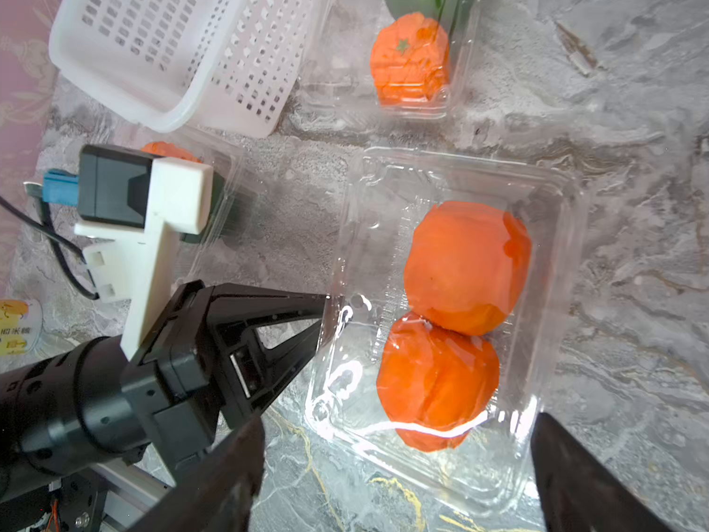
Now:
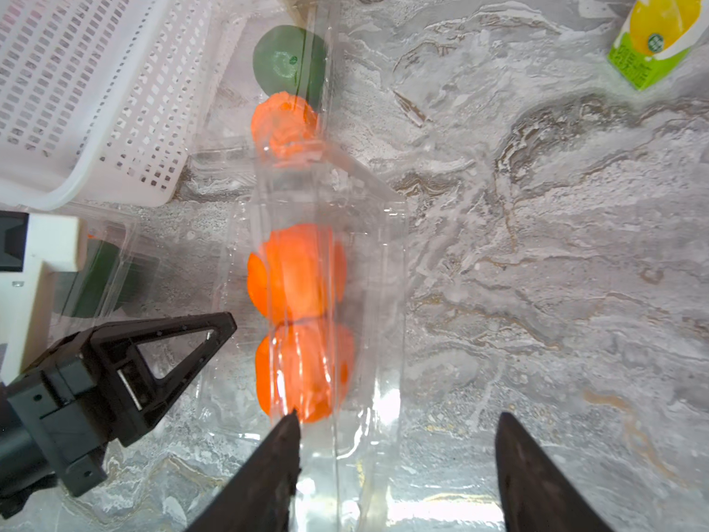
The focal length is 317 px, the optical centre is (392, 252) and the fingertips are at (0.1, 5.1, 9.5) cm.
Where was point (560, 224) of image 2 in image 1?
out of view
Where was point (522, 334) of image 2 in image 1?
[689, 384]
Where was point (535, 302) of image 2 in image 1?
out of view
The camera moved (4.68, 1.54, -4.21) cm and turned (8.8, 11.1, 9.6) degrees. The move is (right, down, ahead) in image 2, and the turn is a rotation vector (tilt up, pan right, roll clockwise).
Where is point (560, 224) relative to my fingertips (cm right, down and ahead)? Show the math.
In image 1: out of view, so can't triangulate
Depth by eye ≈ 25.8 cm
Right of the camera ≈ 13.7 cm
Down from the camera ≈ -2.1 cm
From the fingertips = (right, down, depth) - fingertips = (13.7, -2.1, 25.8) - (0.1, 5.1, 9.5) = (13.6, -7.2, 16.3) cm
Between the fingers? no
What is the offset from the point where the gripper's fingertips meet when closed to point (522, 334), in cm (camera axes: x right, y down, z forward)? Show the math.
In image 1: (689, 384)
Lens distortion: small
Corrected for the turn = (689, 384) rotated by (-8.8, -11.1, -9.6) degrees = (623, 376)
Disparity in x = 623 - 522 = 101 px
Pixels from centre = 623 - 392 = 231 px
Depth = (focal length * move right - pixels from centre * move ahead) / disparity = (317 * 4.68 - 231 * (-4.21)) / 101 = (1483.56 - (-972.51)) / 101 = 2456.07 / 101 = 24.3 cm
Right of the camera ≈ 10.0 cm
Down from the camera ≈ 5.9 cm
From the fingertips = (right, down, depth) - fingertips = (10.0, 5.9, 24.3) - (0.1, 5.1, 9.5) = (9.9, 0.8, 14.8) cm
Between the fingers? no
